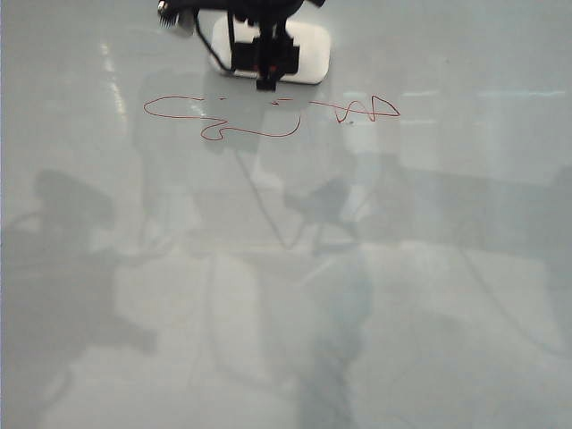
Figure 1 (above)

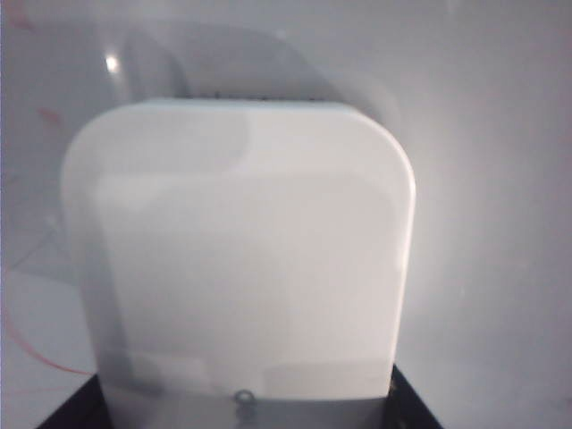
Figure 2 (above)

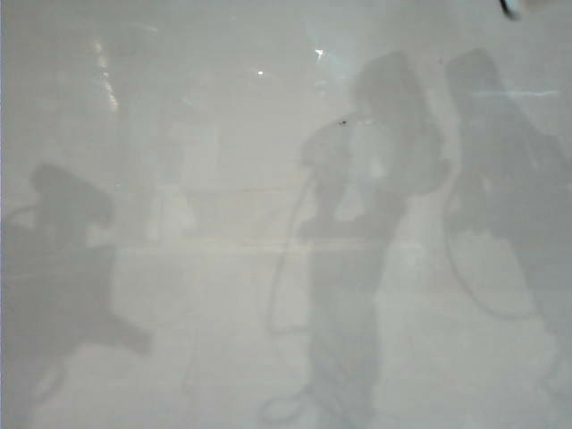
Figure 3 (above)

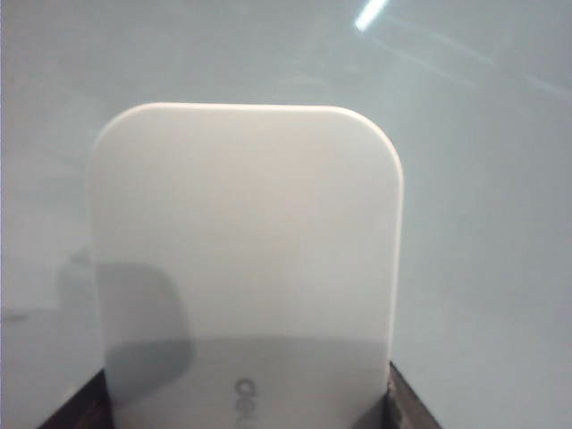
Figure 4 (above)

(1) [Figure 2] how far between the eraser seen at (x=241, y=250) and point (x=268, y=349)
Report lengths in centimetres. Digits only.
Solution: 2.2
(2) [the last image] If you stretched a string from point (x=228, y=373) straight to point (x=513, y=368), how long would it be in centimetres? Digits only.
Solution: 27.1
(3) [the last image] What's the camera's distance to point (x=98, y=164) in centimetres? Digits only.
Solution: 7.4
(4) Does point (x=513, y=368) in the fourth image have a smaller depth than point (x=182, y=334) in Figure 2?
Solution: No.
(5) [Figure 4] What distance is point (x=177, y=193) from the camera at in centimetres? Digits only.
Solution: 7.7
